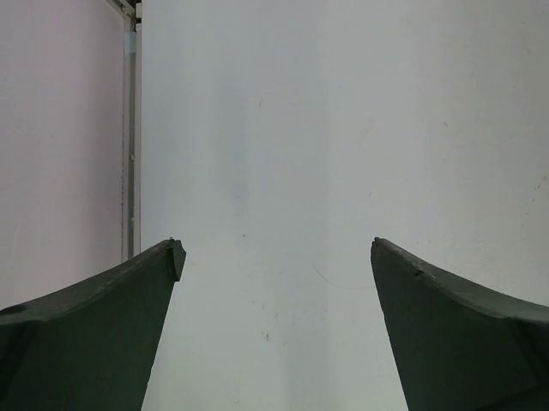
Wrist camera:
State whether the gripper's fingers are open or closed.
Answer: Open, with a gap between them
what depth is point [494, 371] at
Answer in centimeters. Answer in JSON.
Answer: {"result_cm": 7}
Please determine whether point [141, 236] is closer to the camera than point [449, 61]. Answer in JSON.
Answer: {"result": false}
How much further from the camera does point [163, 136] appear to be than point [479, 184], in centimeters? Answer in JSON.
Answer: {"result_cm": 6}
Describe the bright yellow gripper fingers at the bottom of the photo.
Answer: The gripper fingers are not bright yellow; they are dark, nearly black.
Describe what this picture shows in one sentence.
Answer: Two dark gripper fingers reach in from the lower corners in front of a plain, pale, lightly marked surface, with a narrow grey strip and a pinkish-white area at the left.
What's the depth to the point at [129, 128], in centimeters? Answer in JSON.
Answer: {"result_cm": 47}
